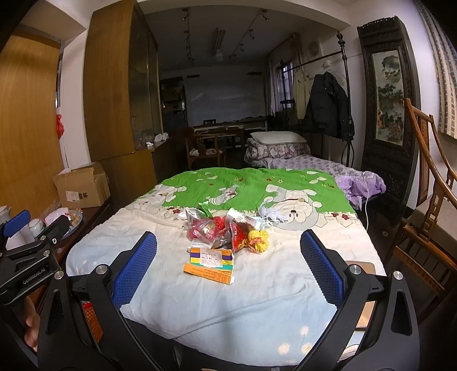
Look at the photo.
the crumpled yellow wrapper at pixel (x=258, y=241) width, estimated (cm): 4.7
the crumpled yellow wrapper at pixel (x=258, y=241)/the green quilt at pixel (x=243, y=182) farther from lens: green quilt
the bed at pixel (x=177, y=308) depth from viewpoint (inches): 10.2
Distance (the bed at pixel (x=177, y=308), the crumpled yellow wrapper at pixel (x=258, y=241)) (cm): 23.4
